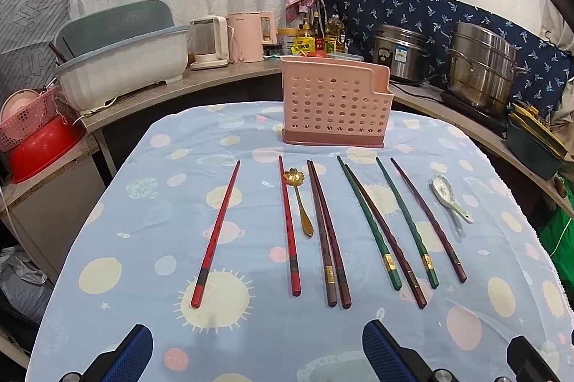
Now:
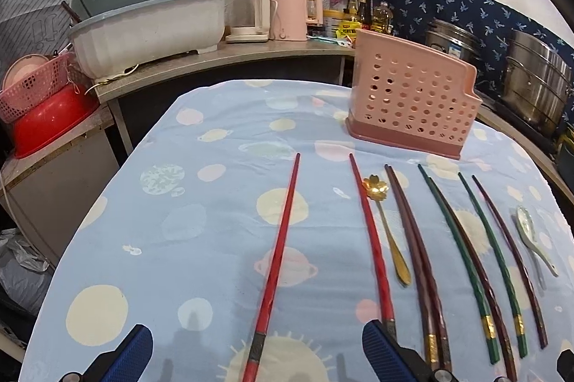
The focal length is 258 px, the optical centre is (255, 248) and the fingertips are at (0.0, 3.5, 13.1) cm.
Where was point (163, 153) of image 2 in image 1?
[141, 170]
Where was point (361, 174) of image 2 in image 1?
[284, 169]
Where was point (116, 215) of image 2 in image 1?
[110, 215]
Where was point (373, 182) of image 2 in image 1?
[292, 173]
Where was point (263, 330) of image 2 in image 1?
[206, 267]
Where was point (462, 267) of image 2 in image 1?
[365, 223]
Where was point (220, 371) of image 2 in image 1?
[180, 295]
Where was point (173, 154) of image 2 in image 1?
[149, 169]
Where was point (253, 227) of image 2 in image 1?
[203, 211]
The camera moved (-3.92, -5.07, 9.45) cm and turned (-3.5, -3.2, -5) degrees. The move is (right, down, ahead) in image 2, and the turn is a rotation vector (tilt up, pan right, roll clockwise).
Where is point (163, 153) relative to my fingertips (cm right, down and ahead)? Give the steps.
Same point in image 1: (141, 170)
Lens distortion: too large to triangulate
Estimated depth ≈ 29.6 cm
Right of the camera ≈ -11.7 cm
Down from the camera ≈ -12.1 cm
Offset = (right, down, depth) − fingertips = (-11.7, -12.1, 29.6) − (0.0, 3.5, 13.1) = (-11.7, -15.6, 16.5) cm
Between the fingers? no
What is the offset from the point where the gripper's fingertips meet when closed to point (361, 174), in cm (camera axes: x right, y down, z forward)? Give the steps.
Same point in image 1: (284, 169)
Lens distortion: too large to triangulate
Estimated depth ≈ 25.0 cm
Right of the camera ≈ 11.3 cm
Down from the camera ≈ -8.0 cm
Offset = (right, down, depth) − fingertips = (11.3, -8.0, 25.0) − (0.0, 3.5, 13.1) = (11.3, -11.5, 11.9) cm
Between the fingers? no
